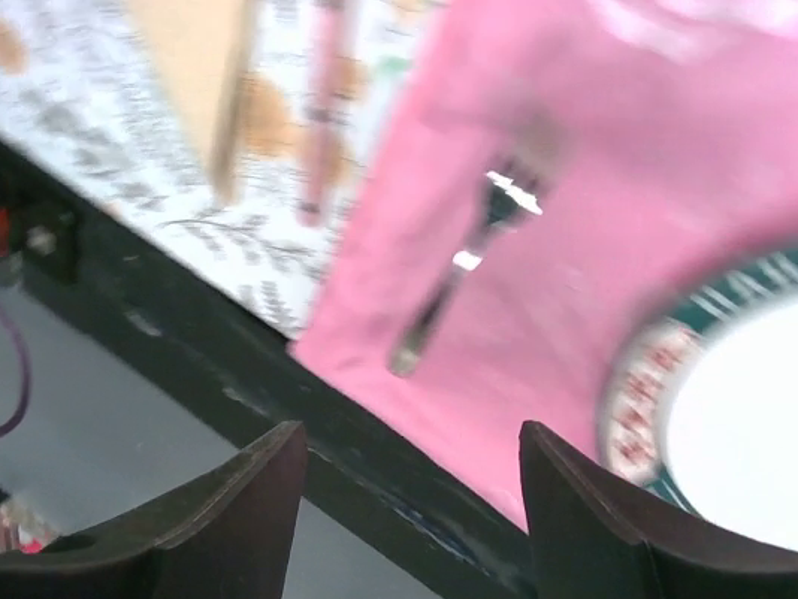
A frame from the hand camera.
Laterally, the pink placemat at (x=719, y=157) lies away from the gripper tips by 108 mm right.
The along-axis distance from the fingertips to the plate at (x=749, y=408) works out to 62 mm.
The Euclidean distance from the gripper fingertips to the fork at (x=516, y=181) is 140 mm.
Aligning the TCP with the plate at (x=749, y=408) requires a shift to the right.
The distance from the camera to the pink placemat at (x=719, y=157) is 205 mm.
